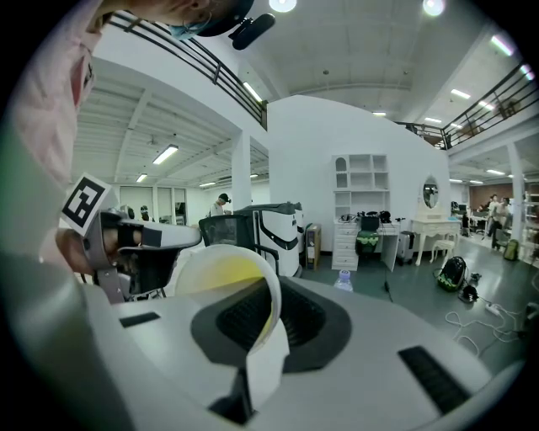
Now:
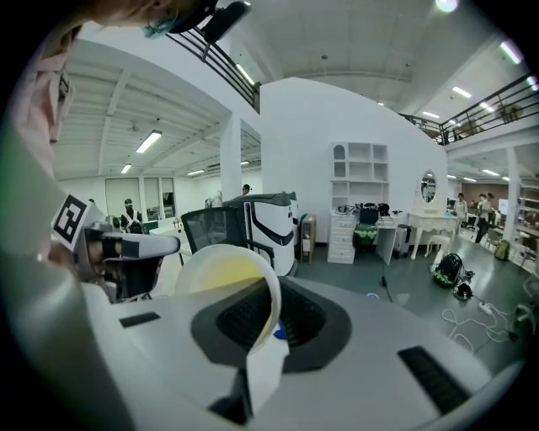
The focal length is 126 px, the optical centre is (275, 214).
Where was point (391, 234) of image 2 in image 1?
[393, 240]
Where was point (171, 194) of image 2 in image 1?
[183, 204]
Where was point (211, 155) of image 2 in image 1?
[223, 168]
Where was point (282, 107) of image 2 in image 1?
[287, 124]
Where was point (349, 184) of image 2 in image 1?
[351, 194]
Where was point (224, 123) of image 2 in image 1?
[235, 139]
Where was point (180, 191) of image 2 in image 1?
[192, 201]
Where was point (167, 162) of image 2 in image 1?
[180, 174]
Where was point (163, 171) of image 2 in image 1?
[177, 182]
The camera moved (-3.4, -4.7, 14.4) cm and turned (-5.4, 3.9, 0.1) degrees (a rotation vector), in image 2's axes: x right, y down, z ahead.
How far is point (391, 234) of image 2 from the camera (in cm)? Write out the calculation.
Same point in image 1: (393, 240)
Lens distortion: too large to triangulate
Depth by eye: about 148.5 cm
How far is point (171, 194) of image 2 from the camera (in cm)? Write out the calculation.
Same point in image 1: (183, 204)
Lens distortion: too large to triangulate
Depth by eye: about 510.8 cm
